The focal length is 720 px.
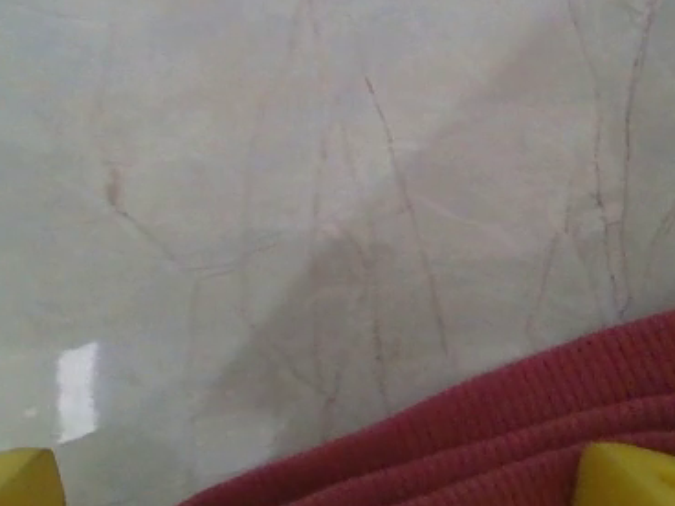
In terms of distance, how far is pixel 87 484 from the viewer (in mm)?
104

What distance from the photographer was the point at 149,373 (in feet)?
0.349

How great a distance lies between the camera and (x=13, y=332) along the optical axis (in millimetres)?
108

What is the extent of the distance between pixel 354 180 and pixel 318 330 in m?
0.023

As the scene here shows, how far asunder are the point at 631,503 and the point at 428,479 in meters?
0.026

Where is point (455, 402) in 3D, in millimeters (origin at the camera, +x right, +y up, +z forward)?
(16, -20, 101)

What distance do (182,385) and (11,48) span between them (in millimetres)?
62

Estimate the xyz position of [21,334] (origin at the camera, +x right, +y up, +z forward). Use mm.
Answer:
(-48, -12, 108)

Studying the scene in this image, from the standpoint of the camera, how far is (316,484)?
100mm

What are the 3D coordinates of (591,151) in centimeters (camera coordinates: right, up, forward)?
(3.8, 1.5, 11.0)

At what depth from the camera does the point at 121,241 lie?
0.109 metres

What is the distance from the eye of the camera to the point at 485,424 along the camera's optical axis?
0.100 metres

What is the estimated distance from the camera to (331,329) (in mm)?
107

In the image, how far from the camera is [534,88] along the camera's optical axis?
112 mm

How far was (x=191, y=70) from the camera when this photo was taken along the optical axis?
0.113m

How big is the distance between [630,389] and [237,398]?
54mm

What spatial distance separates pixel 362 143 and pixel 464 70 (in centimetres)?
2.0
